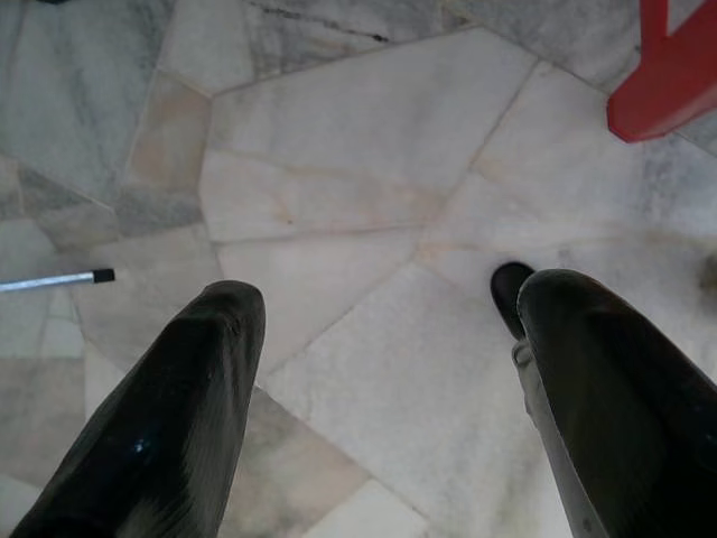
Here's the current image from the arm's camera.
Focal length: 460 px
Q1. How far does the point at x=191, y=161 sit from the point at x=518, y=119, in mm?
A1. 492mm

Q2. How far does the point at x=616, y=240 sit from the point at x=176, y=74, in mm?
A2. 688mm

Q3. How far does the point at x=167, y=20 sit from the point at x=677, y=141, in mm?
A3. 747mm

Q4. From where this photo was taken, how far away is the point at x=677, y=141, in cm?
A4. 57.0cm

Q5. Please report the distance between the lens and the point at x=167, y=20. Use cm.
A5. 69.7cm

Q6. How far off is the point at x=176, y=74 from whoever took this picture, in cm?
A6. 70.3cm

